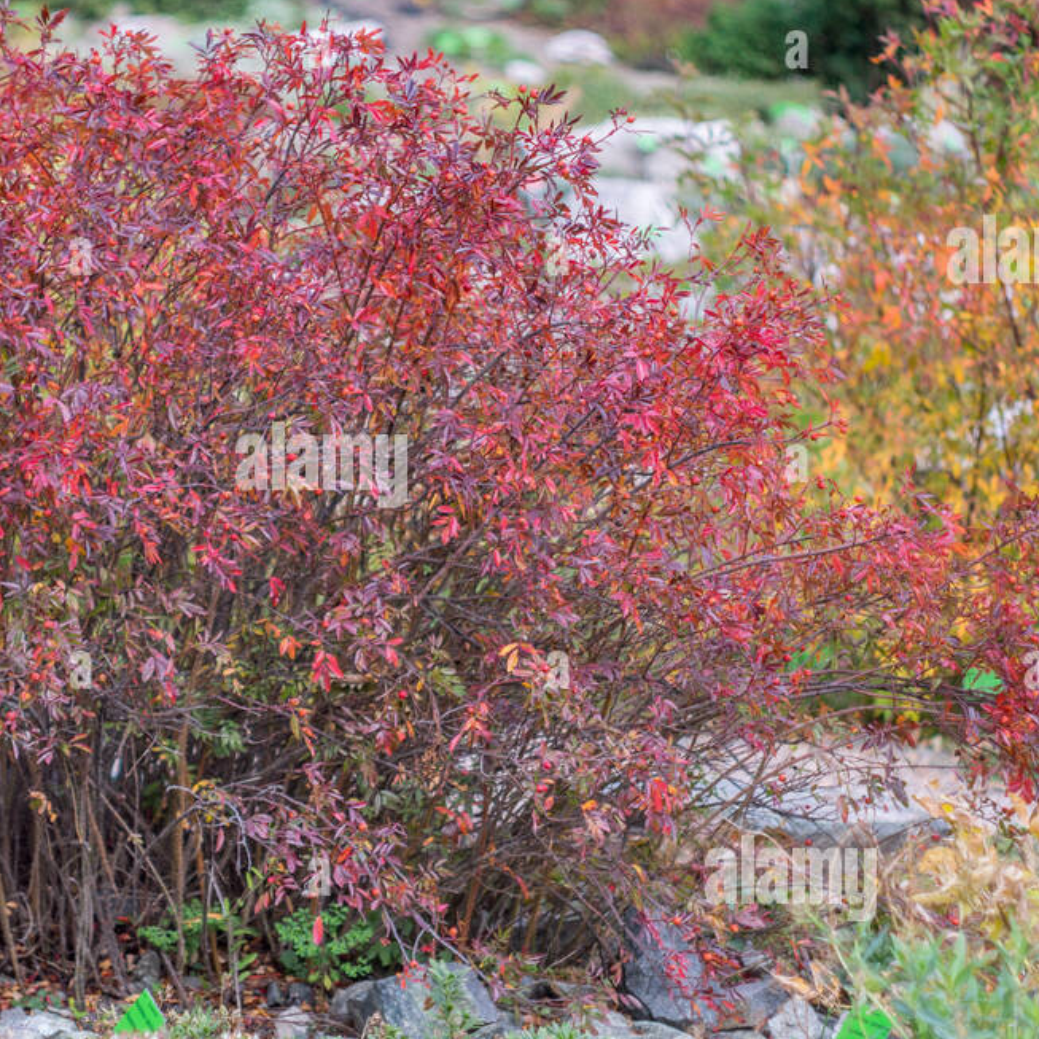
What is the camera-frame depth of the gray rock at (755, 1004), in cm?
346.7
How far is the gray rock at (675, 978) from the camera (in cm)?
345.1
